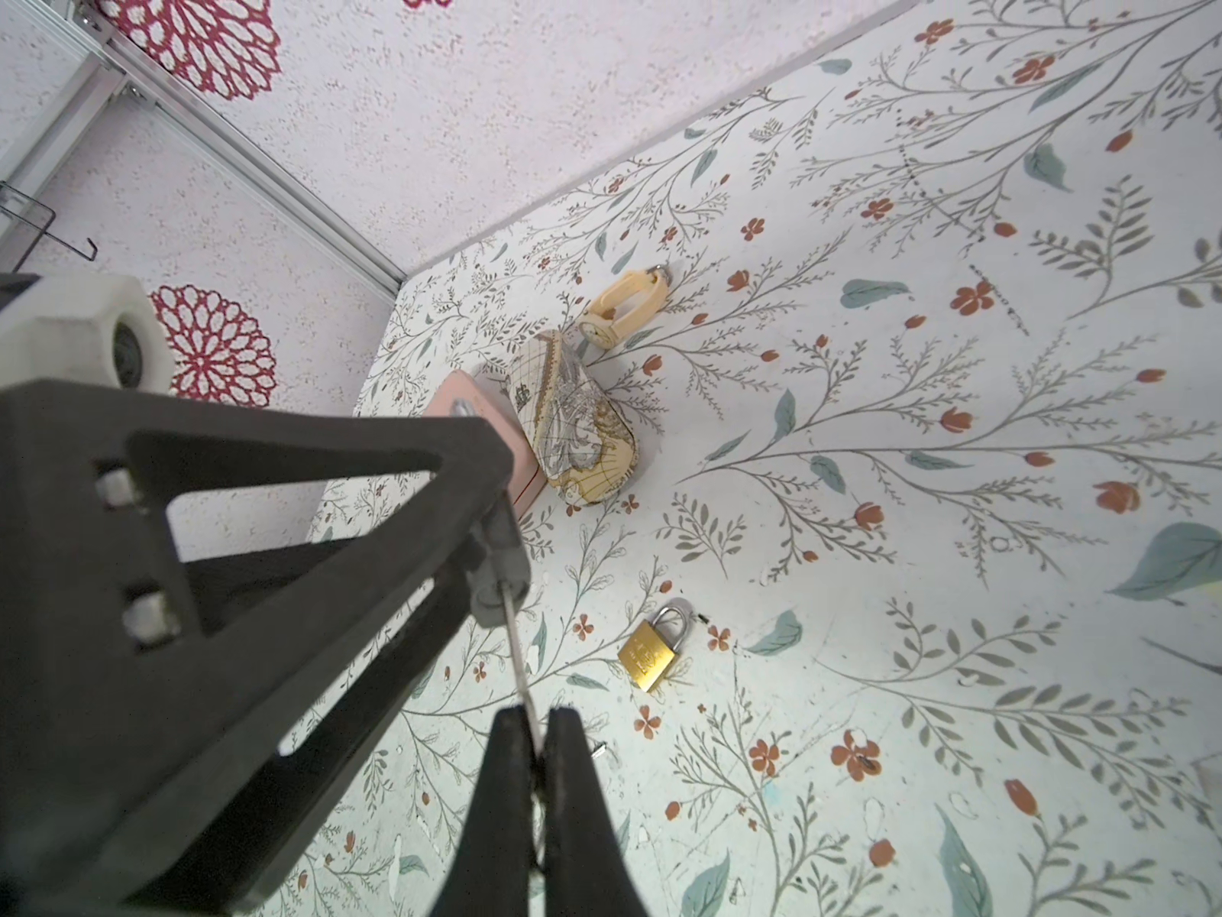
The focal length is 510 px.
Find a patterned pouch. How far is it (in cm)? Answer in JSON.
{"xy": [577, 431], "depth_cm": 32.8}
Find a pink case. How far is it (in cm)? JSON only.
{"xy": [460, 387], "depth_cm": 45.5}
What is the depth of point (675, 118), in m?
0.469
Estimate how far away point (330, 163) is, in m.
0.641
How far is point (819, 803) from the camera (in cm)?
20.4
